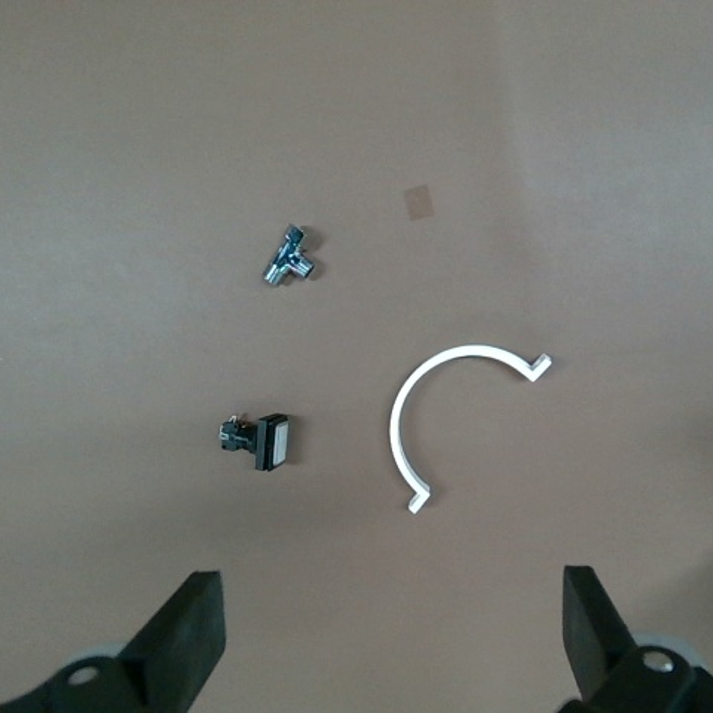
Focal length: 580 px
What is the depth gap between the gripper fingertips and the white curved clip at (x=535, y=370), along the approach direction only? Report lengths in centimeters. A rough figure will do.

38 cm.

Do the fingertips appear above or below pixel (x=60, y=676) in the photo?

Above.

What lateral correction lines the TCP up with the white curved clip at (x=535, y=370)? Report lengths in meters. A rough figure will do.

Right 0.11 m.

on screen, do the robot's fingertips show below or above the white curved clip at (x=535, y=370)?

Below.

